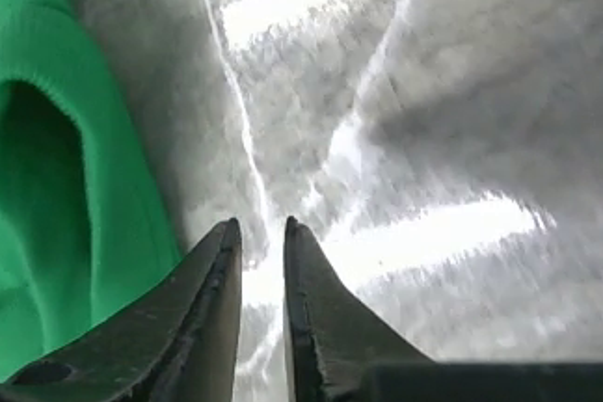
* **side shift to align with the fabric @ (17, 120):** Left by 6.0 centimetres.
* **approach-axis distance from the gripper tips to the fabric:** 3.7 centimetres.
